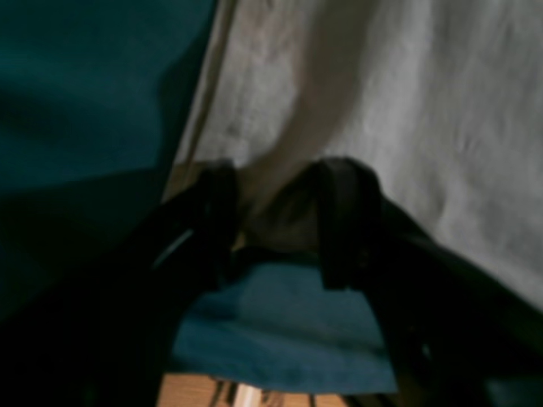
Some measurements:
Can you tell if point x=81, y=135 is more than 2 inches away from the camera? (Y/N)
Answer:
Y
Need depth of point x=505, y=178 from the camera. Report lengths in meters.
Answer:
Around 0.134 meters.
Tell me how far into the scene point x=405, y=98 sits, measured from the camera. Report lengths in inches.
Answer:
That's 4.9 inches.
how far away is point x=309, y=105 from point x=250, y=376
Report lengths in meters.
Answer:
0.106 meters
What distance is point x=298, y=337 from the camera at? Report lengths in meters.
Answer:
Depth: 0.116 meters.
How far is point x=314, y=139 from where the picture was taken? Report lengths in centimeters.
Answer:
Somewhere near 11.5 centimeters.
